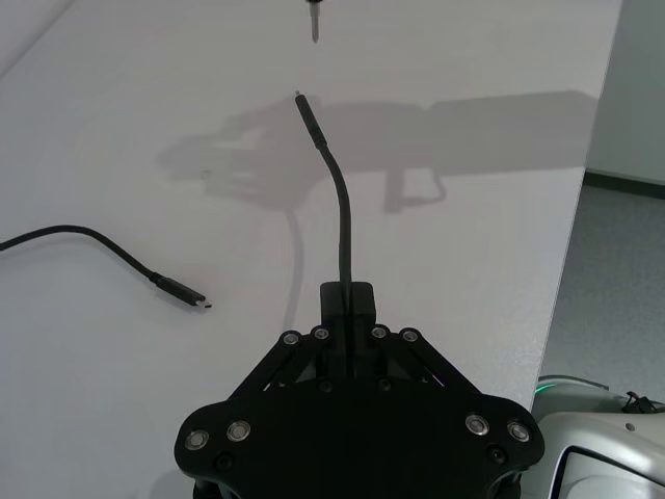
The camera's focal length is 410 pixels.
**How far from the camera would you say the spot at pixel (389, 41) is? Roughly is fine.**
I'd estimate 34 cm.

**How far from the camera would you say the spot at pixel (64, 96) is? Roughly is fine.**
I'd estimate 35 cm.

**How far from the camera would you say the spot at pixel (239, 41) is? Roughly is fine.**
I'd estimate 37 cm.

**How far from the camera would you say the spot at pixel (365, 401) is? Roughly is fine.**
I'd estimate 11 cm.

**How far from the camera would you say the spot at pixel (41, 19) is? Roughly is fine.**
I'd estimate 43 cm.

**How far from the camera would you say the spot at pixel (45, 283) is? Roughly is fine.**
I'd estimate 26 cm.

